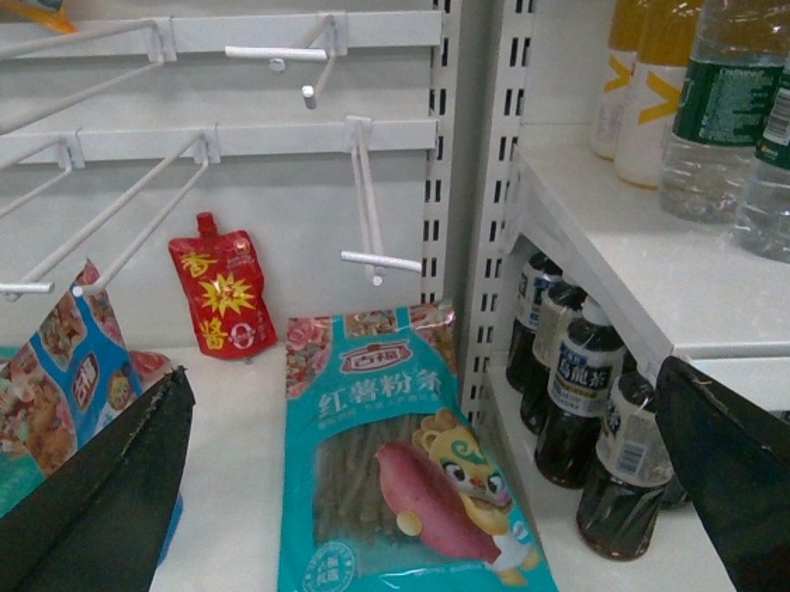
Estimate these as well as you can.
how much further forward from fingertips to the teal noodle packet near (392,457)
257 millimetres

how much up/down does the arm need to go, in the end effector's frame, to face the teal noodle packet near (392,457) straight on
down by 310 millimetres

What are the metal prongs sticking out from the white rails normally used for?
They are normally used for hanging packaged goods on display.

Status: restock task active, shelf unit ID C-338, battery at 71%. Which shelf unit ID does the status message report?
The shelf unit ID is C-338.

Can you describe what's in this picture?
Black gripper fingers reach toward a white store shelf holding teal and blue food packets, a red spouted pouch, dark bottled drinks, and clear and orange bottles on a higher shelf, with empty display hooks above.

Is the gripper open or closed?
The gripper is open, with its two fingers wide apart.

